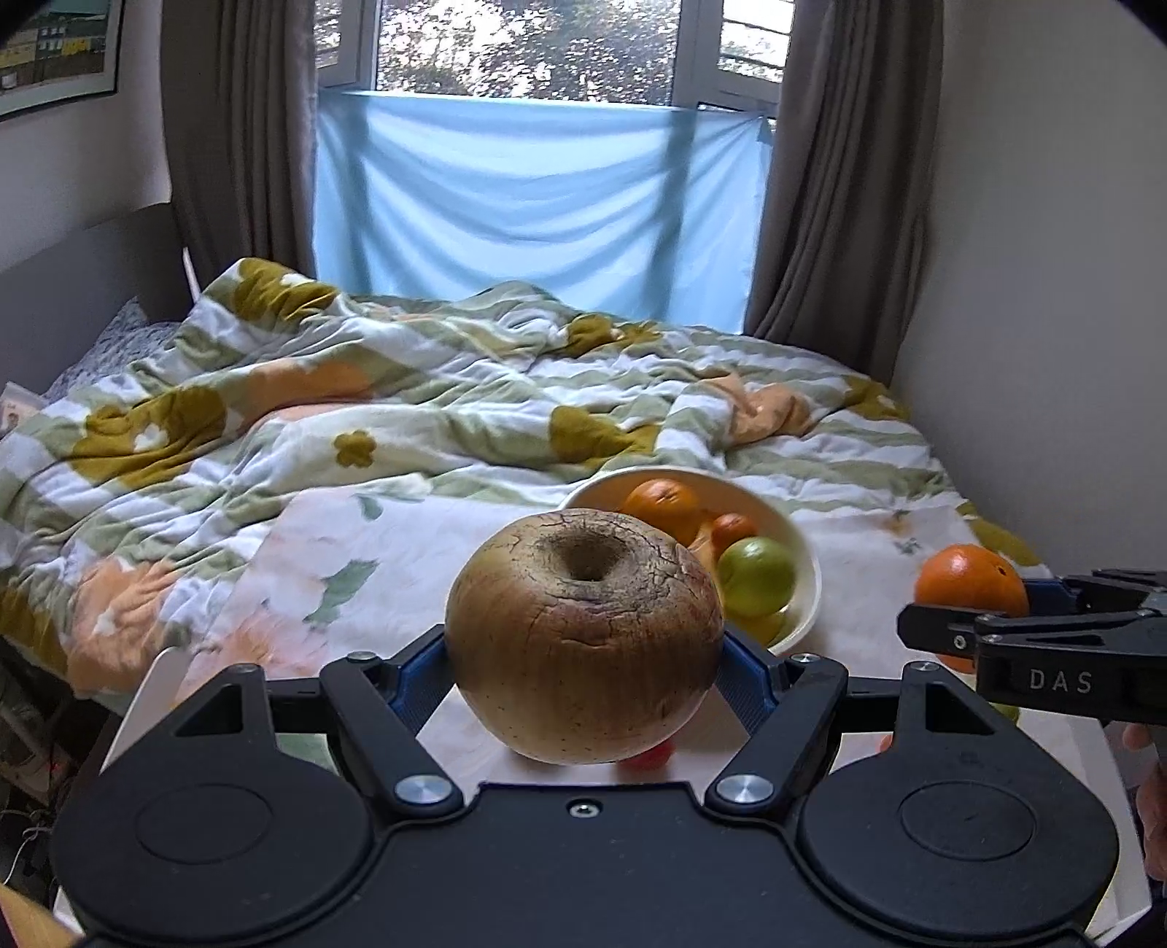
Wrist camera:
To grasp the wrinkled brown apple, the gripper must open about 6.4 cm.
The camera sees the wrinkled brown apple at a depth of 10.6 cm.
